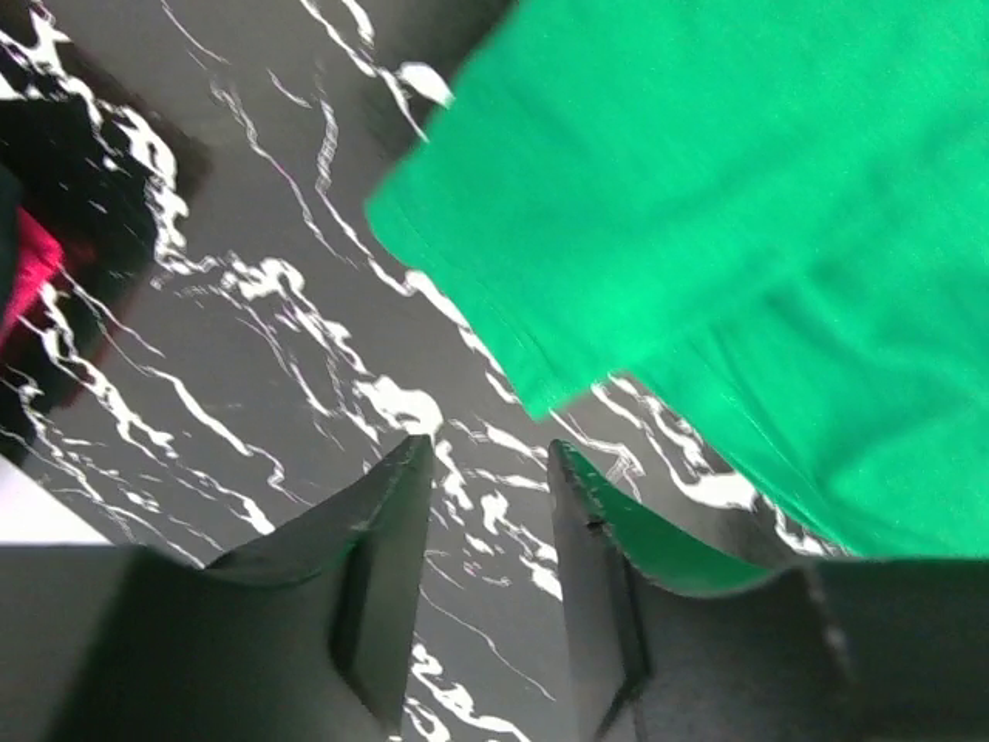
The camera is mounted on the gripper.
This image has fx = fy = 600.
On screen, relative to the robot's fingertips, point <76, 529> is lower.
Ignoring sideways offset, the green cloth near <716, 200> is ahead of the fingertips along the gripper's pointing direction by 82 millimeters.
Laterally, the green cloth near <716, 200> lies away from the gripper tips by 70 millimeters to the right.
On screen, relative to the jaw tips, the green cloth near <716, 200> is higher.
